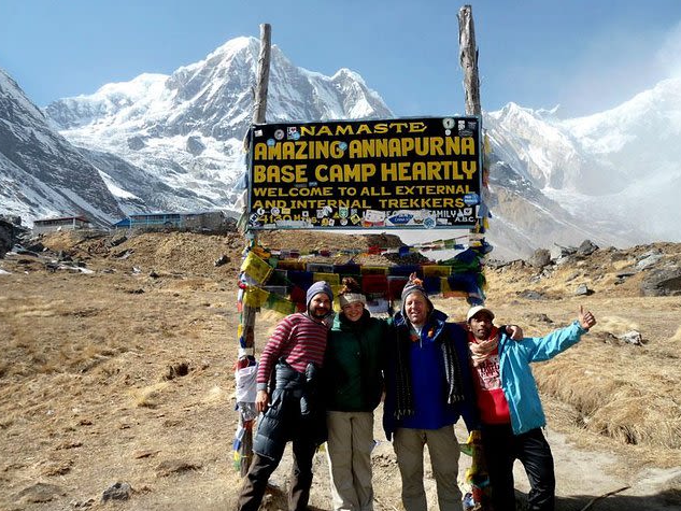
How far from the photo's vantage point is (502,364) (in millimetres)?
4149

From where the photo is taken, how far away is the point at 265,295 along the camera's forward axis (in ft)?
19.0

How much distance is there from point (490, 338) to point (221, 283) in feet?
96.9

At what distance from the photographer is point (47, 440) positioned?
26.0ft

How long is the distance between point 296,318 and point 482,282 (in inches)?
105

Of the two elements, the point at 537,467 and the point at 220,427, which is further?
the point at 220,427

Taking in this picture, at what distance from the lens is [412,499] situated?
13.7ft

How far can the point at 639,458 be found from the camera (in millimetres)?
6230

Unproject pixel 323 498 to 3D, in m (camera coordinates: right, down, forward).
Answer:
(-0.20, 2.73, 5.17)

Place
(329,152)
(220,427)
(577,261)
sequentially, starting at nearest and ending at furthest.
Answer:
(329,152) → (220,427) → (577,261)

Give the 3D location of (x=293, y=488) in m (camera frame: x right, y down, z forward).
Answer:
(-0.45, 2.21, 4.34)

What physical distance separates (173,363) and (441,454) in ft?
33.0

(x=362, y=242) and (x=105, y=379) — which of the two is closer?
(x=105, y=379)

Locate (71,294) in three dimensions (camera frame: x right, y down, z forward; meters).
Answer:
(-12.98, 1.86, 21.78)

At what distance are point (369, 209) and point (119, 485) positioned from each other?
4.57 metres

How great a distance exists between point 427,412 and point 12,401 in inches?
390

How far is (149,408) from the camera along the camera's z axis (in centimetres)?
951

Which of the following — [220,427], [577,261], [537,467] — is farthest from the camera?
[577,261]

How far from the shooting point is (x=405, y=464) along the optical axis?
13.8ft

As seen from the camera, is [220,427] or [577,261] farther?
[577,261]

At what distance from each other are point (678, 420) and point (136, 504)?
25.2 feet

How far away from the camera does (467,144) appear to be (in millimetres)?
5710

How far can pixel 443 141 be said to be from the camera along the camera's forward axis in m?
5.74
